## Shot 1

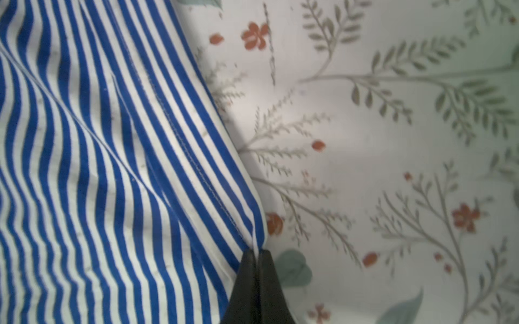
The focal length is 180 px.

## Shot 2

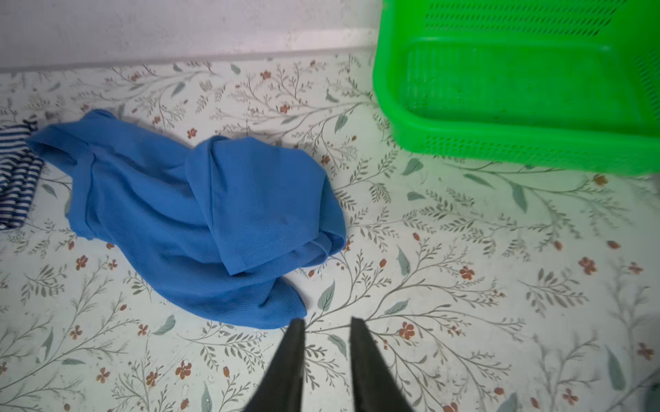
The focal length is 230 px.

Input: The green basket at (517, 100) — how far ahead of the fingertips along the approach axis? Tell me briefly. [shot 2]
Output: Roughly 28.2 cm.
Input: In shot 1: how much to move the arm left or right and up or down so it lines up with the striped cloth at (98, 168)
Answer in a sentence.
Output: The offset is 9.0 cm left and 3.5 cm up.
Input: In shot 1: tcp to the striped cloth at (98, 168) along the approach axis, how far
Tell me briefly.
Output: Roughly 3.0 cm.
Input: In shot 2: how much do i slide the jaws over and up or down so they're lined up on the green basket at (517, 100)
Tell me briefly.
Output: 26.9 cm right and 6.0 cm up, then it's aligned.
